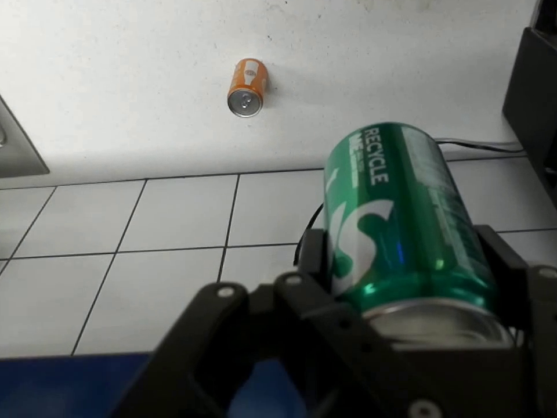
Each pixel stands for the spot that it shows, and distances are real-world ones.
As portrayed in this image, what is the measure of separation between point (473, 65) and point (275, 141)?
1.272 feet

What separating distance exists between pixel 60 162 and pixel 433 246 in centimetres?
97.0

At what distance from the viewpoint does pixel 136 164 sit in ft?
3.054

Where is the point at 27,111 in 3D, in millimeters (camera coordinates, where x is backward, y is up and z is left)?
(-858, 186, 474)

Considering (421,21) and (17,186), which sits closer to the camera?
(421,21)

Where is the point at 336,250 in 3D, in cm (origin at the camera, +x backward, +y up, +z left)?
(-13.9, -1.4, -1.9)

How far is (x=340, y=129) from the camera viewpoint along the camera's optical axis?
818mm

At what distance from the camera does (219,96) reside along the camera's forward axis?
79.0 cm

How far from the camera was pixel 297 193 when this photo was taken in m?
0.856

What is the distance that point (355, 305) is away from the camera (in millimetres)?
121

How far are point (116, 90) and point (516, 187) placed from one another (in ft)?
2.532

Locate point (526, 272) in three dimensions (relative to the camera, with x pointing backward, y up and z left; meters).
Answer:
(-0.122, -0.019, -0.075)

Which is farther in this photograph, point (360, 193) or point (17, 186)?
point (17, 186)

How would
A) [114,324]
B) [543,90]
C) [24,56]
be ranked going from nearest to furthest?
[543,90] → [114,324] → [24,56]

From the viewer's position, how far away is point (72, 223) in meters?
0.888

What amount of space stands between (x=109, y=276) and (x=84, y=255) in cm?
8.3

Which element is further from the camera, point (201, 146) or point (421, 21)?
point (201, 146)

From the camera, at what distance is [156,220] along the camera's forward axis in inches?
33.76

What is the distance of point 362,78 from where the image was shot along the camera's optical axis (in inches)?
29.05

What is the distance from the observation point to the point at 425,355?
0.093 metres

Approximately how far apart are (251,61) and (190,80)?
0.398 ft

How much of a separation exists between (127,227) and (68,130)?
0.743 ft

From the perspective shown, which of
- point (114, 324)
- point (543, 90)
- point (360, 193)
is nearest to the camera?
point (360, 193)
